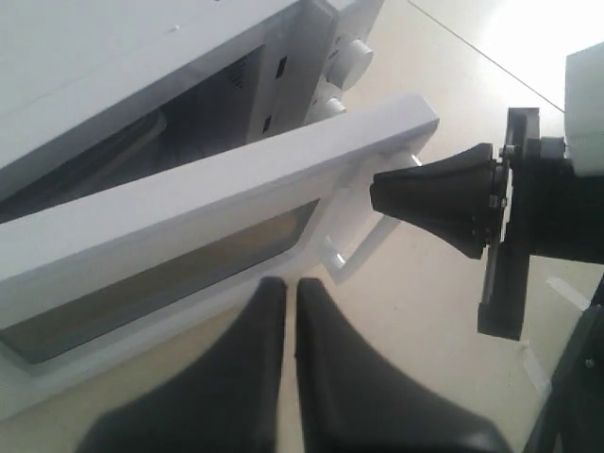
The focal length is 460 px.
Which lies at a shorter distance from the camera: the spot at x=582, y=308 or the spot at x=545, y=117?
For the spot at x=582, y=308 versus the spot at x=545, y=117, closer to the camera is the spot at x=582, y=308.
Which lies at a shorter distance from the camera: the spot at x=447, y=261 or the spot at x=549, y=102?
For the spot at x=447, y=261 versus the spot at x=549, y=102, closer to the camera is the spot at x=447, y=261.
Which lies at a shorter distance from the camera: the spot at x=167, y=25 or the spot at x=356, y=290?
For the spot at x=167, y=25 versus the spot at x=356, y=290, closer to the camera is the spot at x=167, y=25.
Tell me how far into the scene the spot at x=530, y=177 sits, measured from the camera. A rough figure will do.
The spot at x=530, y=177 lies at roughly 24 centimetres from the camera.
I'm wondering how far the spot at x=356, y=290 is from the spot at x=582, y=308. A rough figure will do.
A string stretched from the spot at x=582, y=308 to the spot at x=356, y=290 would measure 27 centimetres.
